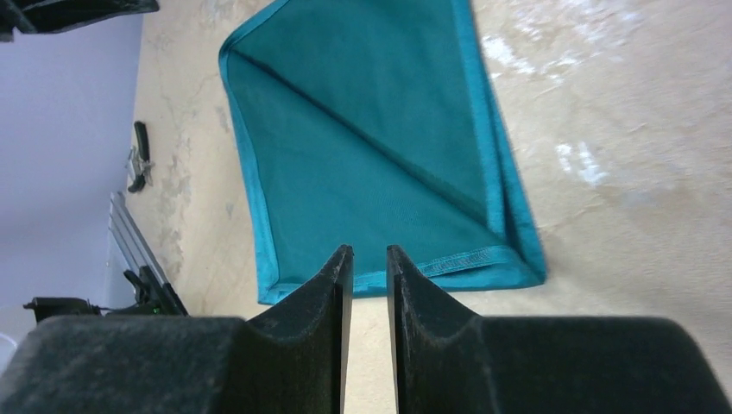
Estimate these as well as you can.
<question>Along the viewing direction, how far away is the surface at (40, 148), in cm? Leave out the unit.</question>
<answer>56.3</answer>
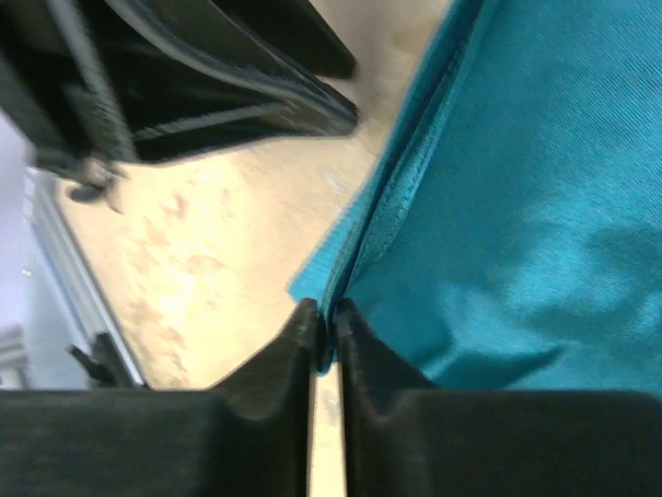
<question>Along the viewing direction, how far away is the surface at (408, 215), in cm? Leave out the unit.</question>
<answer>17.5</answer>
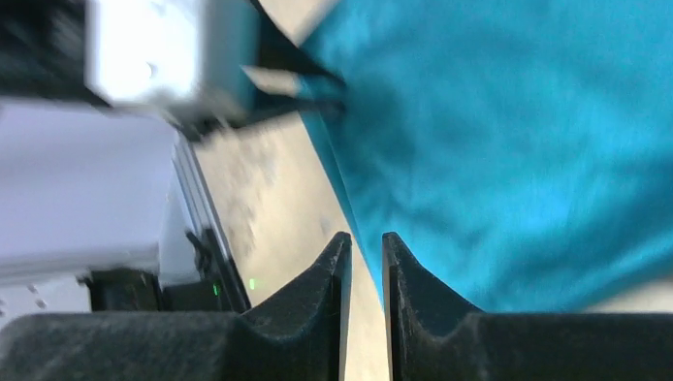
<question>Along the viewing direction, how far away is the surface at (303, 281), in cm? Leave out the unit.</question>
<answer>9.7</answer>
